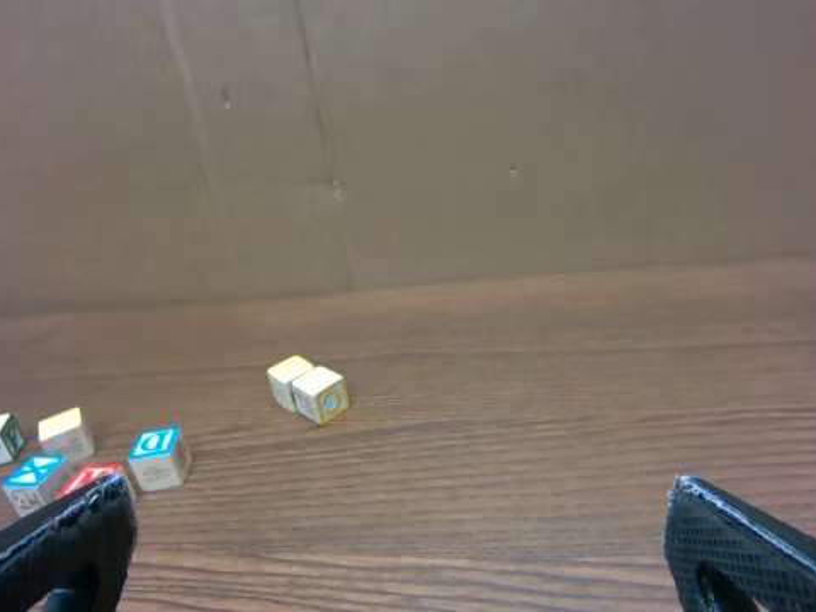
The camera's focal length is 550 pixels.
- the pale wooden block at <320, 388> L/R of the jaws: left
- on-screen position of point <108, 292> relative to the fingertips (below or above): above
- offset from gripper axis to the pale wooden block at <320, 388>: left 6.0 centimeters / down 16.4 centimeters
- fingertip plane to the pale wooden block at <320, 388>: 28.7 centimeters
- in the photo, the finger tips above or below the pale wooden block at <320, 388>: below
